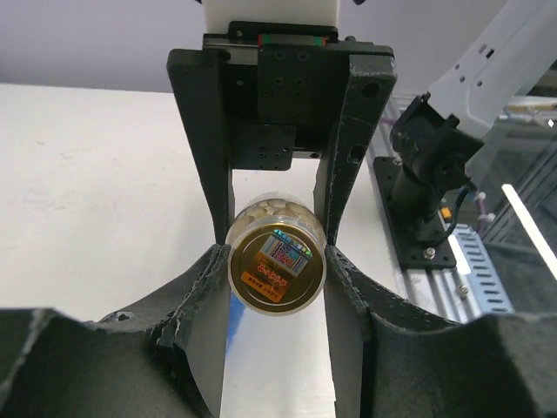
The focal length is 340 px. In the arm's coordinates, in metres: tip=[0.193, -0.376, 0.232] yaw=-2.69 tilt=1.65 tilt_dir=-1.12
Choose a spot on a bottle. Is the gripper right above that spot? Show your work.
Bottle: at (277, 267)
Spot straight below the gripper: (279, 253)
Gap right in the picture: about 0.000 m
Gap up in the picture: about -0.012 m
Picture right, in the arm's axes = (cos(yaw), sin(yaw)) = (cos(-2.69), sin(-2.69)) = (-0.900, -0.436)
Picture up, in the arm's axes = (-sin(yaw), cos(yaw)) = (0.436, -0.900)
Move = gap right * picture right + gap up * picture up = 0.000 * (-0.900, -0.436) + (-0.012) * (0.436, -0.900) = (-0.005, 0.011) m
Target = tip + move = (0.193, -0.376) + (-0.005, 0.011) = (0.188, -0.365) m
Length of the move = sqrt((-0.005)^2 + 0.011^2) = 0.012 m
Lined up (within 0.02 m)? 0.012 < 0.02, so yes
